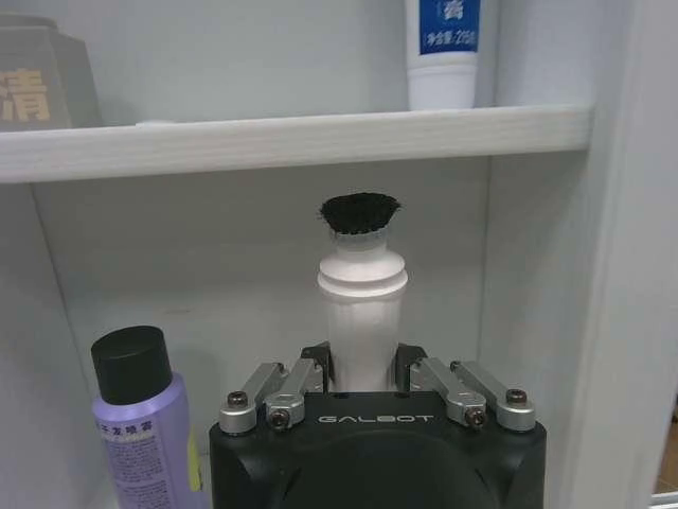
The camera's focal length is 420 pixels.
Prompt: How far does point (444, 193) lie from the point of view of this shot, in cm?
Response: 25.7 cm

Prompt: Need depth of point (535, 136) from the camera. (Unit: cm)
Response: 16.1 cm

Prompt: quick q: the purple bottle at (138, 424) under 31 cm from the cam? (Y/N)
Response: Y

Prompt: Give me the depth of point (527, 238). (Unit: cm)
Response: 21.4 cm

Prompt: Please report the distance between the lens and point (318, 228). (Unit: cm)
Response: 25.6 cm

